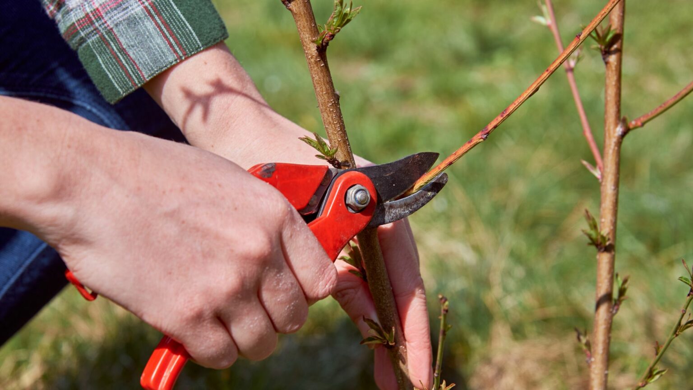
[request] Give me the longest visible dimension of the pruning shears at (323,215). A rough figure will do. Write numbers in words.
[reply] one hundred ninety-nine millimetres
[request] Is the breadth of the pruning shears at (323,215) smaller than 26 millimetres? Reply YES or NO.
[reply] NO
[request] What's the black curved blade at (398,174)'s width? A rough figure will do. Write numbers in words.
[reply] seventeen millimetres
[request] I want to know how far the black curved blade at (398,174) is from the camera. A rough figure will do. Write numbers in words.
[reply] five hundred seven millimetres
